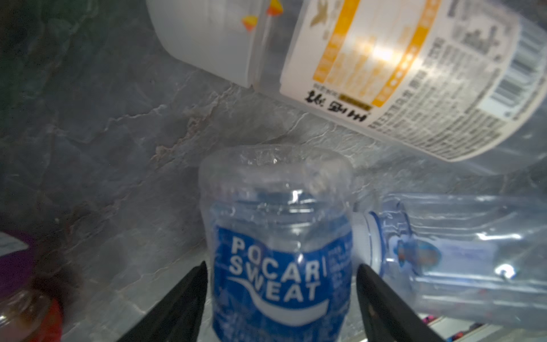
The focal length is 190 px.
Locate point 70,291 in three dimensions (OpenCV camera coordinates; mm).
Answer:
(-125, 70, 117)

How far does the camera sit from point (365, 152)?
0.396 feet

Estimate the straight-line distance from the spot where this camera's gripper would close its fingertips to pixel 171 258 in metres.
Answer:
0.070

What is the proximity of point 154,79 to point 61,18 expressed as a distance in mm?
47

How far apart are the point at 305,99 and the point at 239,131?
0.170 feet

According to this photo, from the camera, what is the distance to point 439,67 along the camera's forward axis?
57 mm

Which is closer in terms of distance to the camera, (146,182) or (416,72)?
(416,72)

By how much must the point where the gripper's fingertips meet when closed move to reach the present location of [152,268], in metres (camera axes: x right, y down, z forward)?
(-0.077, 0.008, 0.024)

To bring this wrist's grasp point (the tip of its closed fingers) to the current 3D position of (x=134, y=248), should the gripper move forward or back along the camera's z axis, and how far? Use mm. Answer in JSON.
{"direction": "forward", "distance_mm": 21}

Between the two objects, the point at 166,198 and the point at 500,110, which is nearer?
the point at 500,110

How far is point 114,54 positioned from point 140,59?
0.012 metres

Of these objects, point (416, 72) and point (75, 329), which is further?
point (75, 329)

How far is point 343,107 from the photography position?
7.0 cm

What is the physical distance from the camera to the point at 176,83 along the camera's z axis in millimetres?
103

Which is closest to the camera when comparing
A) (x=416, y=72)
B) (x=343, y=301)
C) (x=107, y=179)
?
(x=416, y=72)

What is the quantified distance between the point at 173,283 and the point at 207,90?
113mm

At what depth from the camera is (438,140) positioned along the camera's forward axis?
0.246 feet

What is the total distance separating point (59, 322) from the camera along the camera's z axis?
0.369 ft

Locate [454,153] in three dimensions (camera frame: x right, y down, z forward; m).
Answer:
(0.075, -0.006, 0.080)

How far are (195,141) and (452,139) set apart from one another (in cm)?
11.9

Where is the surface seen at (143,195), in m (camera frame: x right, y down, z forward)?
(-0.077, 0.014, 0.111)

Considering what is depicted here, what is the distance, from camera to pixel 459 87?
6.0 centimetres

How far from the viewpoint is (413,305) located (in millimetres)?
111

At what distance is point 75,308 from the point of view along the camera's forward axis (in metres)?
0.119

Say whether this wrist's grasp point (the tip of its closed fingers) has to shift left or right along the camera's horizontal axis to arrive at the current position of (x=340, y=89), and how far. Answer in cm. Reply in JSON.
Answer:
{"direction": "right", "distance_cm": 2.1}

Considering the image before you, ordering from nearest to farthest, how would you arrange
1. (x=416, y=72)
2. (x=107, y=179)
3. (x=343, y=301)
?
(x=416, y=72)
(x=343, y=301)
(x=107, y=179)

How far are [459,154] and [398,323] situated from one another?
67 mm
